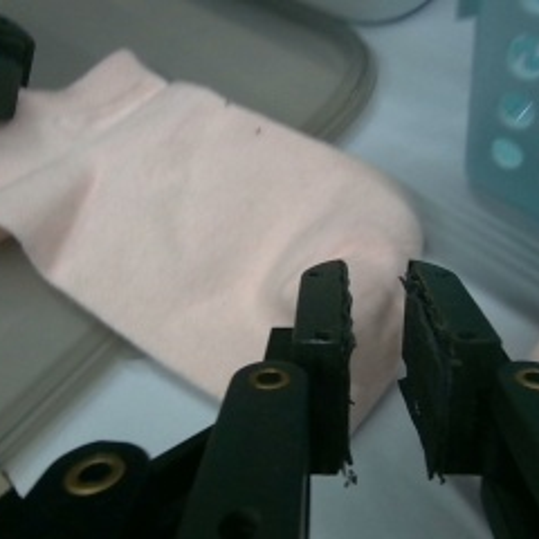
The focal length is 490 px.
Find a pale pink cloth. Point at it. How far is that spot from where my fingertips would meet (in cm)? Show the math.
Where the fingertips would meet: at (371, 306), depth ≈ 11.2 cm
Pale pink cloth: at (171, 203), depth ≈ 14.0 cm
Ahead = object depth - fingertip depth = 14.0 - 11.2 = 2.8 cm
Right of the fingertips ≈ -5.5 cm
Down from the fingertips ≈ -2.8 cm
Total distance = sqrt(ahead^2 + right^2 + down^2) = sqrt(2.8^2 + (-5.5)^2 + (-2.8)^2) = 6.8 cm
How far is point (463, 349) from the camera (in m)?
0.07
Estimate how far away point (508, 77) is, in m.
0.11
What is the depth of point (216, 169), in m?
0.14
